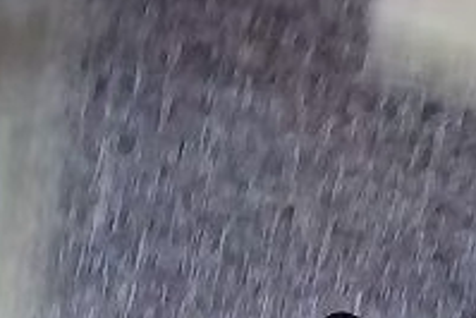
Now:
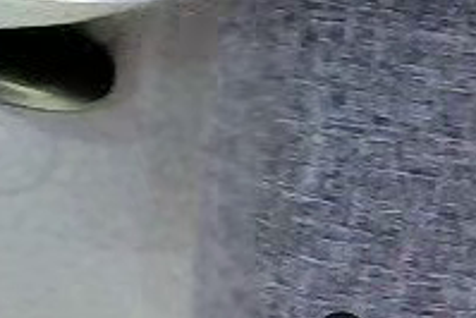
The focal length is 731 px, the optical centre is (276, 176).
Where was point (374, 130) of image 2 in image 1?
[160, 176]
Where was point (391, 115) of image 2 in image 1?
[177, 163]
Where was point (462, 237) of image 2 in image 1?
[246, 281]
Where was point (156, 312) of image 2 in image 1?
out of view
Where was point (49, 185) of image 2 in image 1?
out of view
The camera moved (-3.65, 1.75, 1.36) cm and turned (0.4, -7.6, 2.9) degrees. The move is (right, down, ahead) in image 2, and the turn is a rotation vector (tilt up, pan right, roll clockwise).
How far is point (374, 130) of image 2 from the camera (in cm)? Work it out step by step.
Same point in image 1: (160, 176)
Lens distortion: small
Without the rotation = (160, 176) rotated by (-0.4, 7.6, -2.9) degrees = (258, 184)
Parallax in x = 258 - 374 = -116 px
Pixels from centre = 258 - 276 = -18 px
Depth = (focal length · move right - pixels from centre · move ahead) / parallax = (731 · (-3.65) - (-18) · 1.36) / (-116) = (-2668.15 - (-24.48)) / (-116) = -2643.67 / (-116) = 22.8 cm
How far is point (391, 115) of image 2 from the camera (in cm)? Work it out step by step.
Same point in image 1: (177, 163)
Lens distortion: small
Without the rotation = (177, 163) rotated by (-0.4, 7.6, -2.9) degrees = (274, 171)
Parallax in x = 274 - 391 = -117 px
Pixels from centre = 274 - 276 = -2 px
Depth = (focal length · move right - pixels from centre · move ahead) / parallax = (731 · (-3.65) - (-2) · 1.36) / (-117) = (-2668.15 - (-2.72)) / (-117) = -2665.43 / (-117) = 22.8 cm
